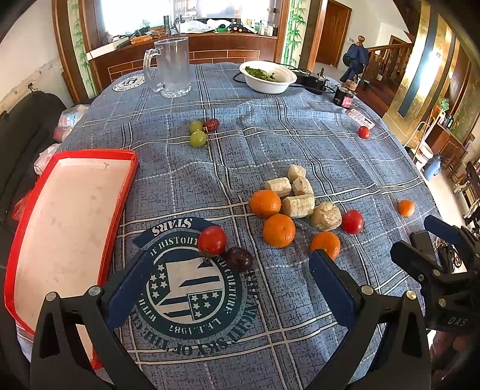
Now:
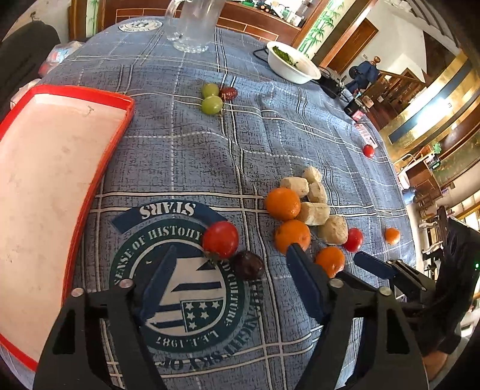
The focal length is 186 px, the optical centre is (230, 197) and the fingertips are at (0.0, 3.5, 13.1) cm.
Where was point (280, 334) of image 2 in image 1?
[279, 320]
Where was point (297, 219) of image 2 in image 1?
[281, 213]
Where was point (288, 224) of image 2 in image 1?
[269, 219]
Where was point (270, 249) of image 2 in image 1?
[260, 243]
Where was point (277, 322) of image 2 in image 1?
[274, 308]
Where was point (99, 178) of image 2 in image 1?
[119, 212]
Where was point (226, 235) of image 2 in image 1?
[214, 236]
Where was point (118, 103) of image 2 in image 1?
[124, 156]
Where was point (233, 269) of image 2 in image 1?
[227, 264]
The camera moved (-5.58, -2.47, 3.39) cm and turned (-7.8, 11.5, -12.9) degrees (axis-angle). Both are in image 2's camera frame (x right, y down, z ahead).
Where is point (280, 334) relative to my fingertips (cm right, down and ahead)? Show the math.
In image 1: (279, 320)
Lens distortion: too large to triangulate
Depth ≈ 13.4 cm
Right of the camera ≈ 4.6 cm
Down from the camera ≈ 12.9 cm
From the fingertips = (right, down, depth) - fingertips = (4.6, 12.9, 13.4) - (0.0, 3.5, 13.1) = (4.6, 9.4, 0.3) cm
If I closed now, would that point be between the fingertips? no
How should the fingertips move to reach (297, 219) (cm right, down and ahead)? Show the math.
In image 1: (281, 213)
Lens distortion: small
With the camera's turn undone = (281, 213) rotated by (7.8, -11.5, 12.9) degrees = (241, 194)
Shift in x = 241 - 297 = -56 px
Pixels from centre = 241 - 230 = 11 px
Depth = (focal length · move right - pixels from centre · move ahead) / shift = (186 · (-5.58) - 11 · 3.39) / (-56) = (-1037.88 - 37.29) / (-56) = -1075.17 / (-56) = 19.2 cm
Right of the camera ≈ 7.3 cm
Down from the camera ≈ 2.4 cm
From the fingertips = (right, down, depth) - fingertips = (7.3, 2.4, 19.2) - (0.0, 3.5, 13.1) = (7.3, -1.1, 6.1) cm
If I closed now, would that point be between the fingertips? no
